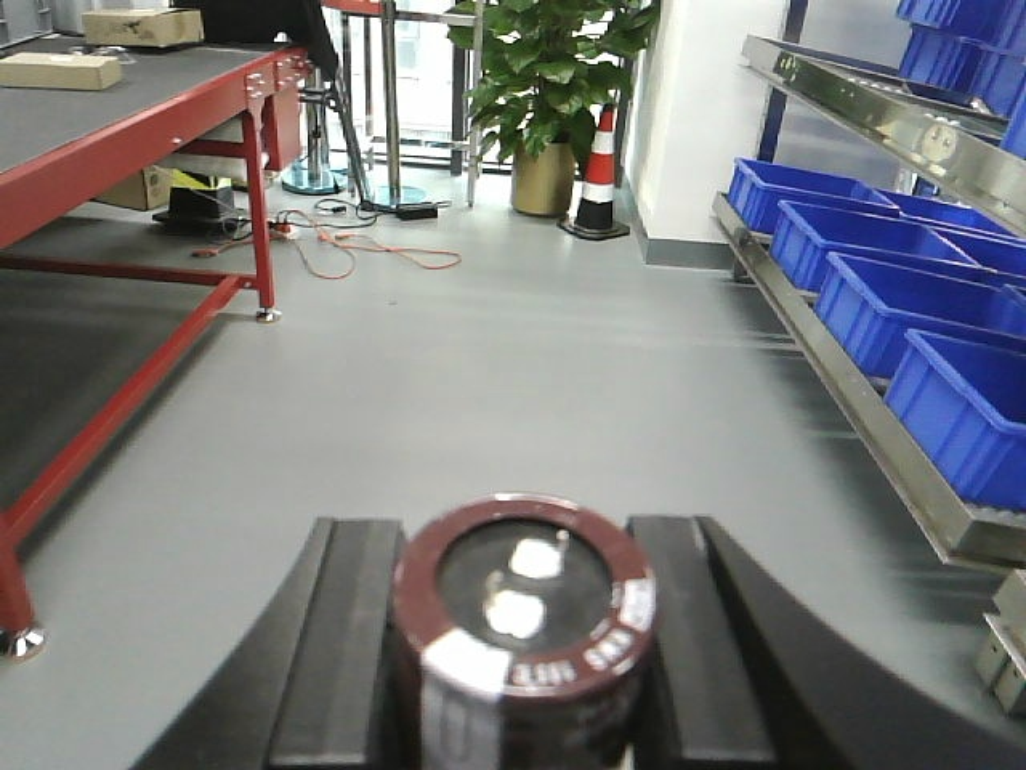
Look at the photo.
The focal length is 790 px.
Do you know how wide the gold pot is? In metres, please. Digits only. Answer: 0.25
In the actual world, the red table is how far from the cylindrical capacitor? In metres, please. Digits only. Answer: 1.80
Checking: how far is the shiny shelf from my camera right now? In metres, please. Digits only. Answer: 1.79
